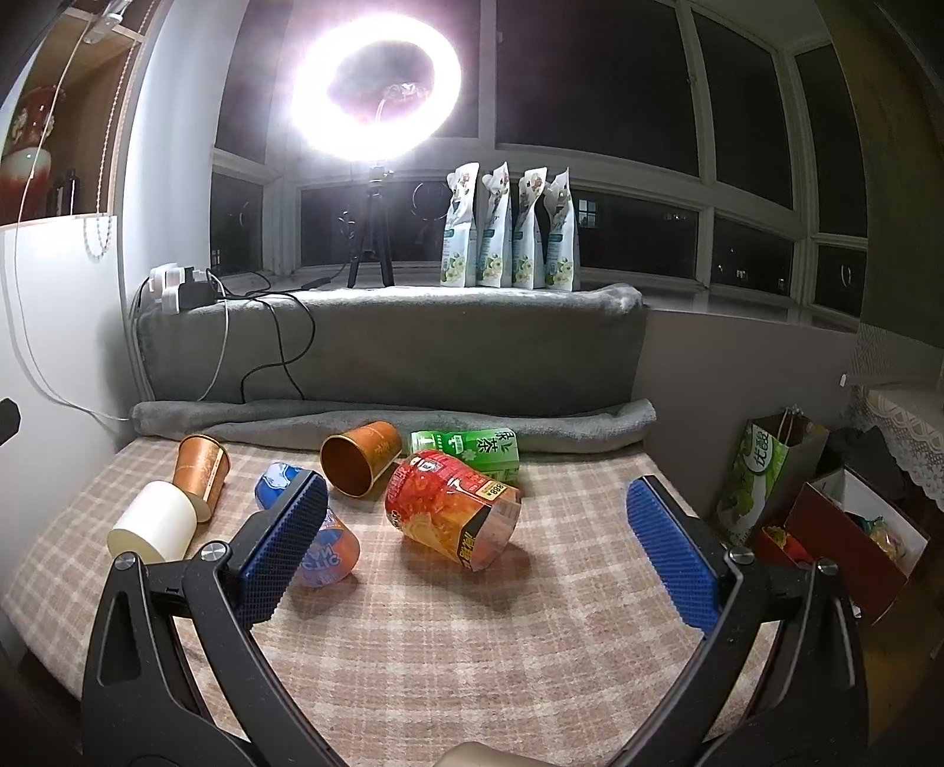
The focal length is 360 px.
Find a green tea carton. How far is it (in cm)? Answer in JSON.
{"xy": [472, 446], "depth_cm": 38.3}
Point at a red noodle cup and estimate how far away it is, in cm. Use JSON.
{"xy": [452, 508], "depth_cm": 26.7}
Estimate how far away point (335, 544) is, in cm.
24.9
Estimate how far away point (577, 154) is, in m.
1.076
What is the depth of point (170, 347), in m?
0.449
